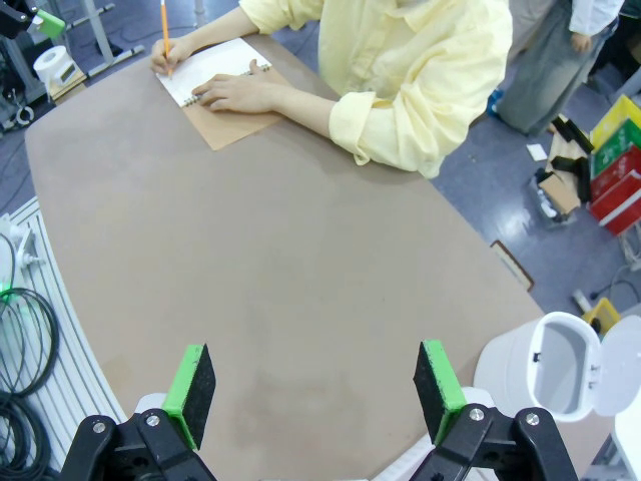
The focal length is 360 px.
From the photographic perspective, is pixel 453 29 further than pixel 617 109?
No

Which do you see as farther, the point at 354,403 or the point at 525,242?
the point at 525,242

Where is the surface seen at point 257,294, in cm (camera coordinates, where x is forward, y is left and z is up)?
(49.3, 8.5, -6.0)

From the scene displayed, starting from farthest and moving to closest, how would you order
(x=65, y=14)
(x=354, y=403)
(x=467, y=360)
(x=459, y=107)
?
(x=65, y=14), (x=459, y=107), (x=467, y=360), (x=354, y=403)

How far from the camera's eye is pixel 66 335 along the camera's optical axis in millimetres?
559

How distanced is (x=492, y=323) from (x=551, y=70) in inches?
68.29

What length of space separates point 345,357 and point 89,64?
103.75 inches

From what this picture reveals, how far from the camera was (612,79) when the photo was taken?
2.641 m

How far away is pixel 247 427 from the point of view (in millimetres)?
419

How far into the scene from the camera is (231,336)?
1.529ft

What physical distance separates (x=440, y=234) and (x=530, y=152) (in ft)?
6.087

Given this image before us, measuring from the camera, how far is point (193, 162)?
57.3cm

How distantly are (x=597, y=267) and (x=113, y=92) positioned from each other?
90.54 inches

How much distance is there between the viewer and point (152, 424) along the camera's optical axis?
0.084 meters

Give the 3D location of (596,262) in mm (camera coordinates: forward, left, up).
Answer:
(1661, -1583, -66)

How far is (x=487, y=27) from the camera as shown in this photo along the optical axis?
17.80 inches

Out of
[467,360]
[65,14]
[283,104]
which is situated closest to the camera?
[467,360]

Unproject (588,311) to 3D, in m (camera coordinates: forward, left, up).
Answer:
(1.488, -1.372, -0.310)

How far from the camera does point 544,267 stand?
1.615m

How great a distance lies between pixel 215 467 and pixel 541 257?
179.7 centimetres

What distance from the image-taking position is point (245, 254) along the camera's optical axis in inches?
20.29

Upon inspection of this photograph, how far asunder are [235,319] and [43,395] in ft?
1.478

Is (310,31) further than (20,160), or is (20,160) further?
(310,31)
